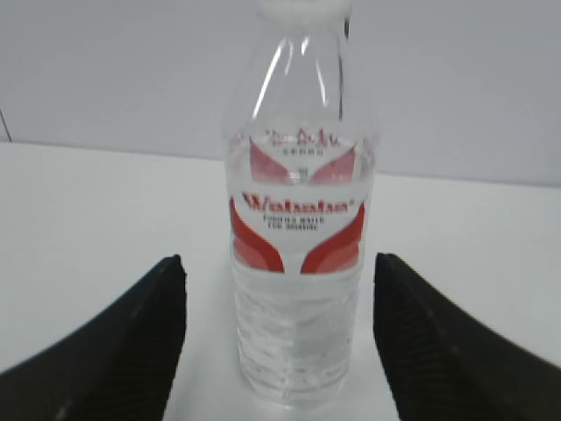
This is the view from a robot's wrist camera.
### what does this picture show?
A clear water bottle with a red and white label standing on a white surface between two dark gripper fingers.

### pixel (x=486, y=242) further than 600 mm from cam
no

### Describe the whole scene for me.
A clear plastic water bottle with a red and white Wahaha label stands upright on a plain white surface, with a pale grey background behind it. Two dark, blurry gripper fingers come in from the lower left and lower right, one on each side of the bottle. Nothing else is on the surface in view.

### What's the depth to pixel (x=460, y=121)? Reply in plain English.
The camera is 415 mm from pixel (x=460, y=121).

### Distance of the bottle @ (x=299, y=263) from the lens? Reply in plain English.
It's about 176 mm away.

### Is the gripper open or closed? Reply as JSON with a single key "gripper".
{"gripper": "open"}

